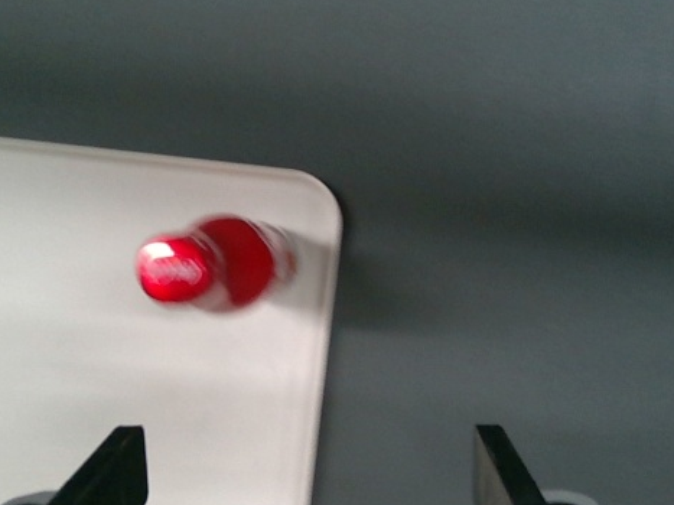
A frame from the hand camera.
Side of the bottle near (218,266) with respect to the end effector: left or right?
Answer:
Left.
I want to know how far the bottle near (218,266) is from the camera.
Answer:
22.6 cm.
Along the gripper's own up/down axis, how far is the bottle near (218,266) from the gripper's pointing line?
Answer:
3.5 cm up.
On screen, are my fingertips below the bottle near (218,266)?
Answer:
Yes.
